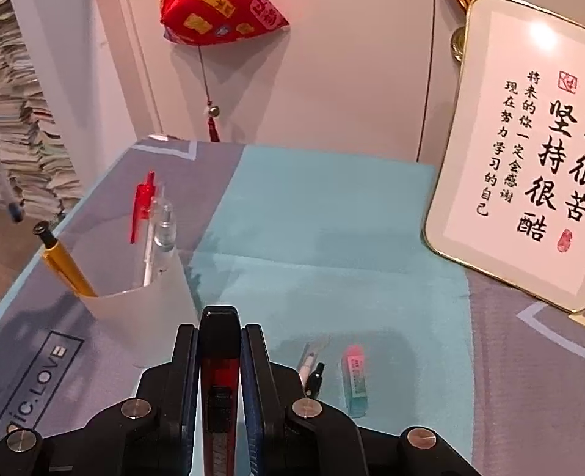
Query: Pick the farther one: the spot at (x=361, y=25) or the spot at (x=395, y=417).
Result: the spot at (x=361, y=25)
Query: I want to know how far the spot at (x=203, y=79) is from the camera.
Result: 64.7 cm
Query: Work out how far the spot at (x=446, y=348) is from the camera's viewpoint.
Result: 27.3 cm
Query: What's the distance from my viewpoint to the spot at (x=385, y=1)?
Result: 47.8 cm
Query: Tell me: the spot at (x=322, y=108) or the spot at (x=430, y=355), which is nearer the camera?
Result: the spot at (x=430, y=355)
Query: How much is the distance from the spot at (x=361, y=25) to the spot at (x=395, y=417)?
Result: 53.1 cm
